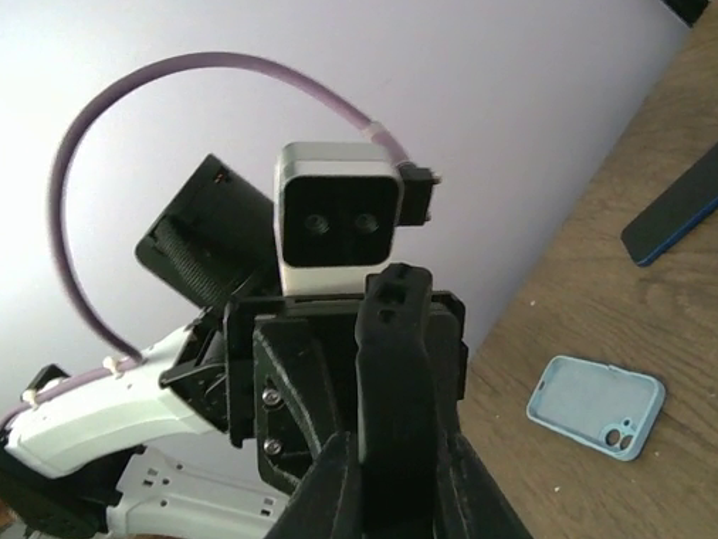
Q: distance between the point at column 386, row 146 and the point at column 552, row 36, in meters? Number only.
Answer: 0.668
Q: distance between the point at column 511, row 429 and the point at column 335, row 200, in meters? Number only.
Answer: 0.493
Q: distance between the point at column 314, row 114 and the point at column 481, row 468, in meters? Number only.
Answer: 0.696
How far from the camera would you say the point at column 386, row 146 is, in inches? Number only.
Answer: 8.2
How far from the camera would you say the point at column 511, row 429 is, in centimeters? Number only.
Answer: 60.9
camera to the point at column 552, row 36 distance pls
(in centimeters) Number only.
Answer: 75.5
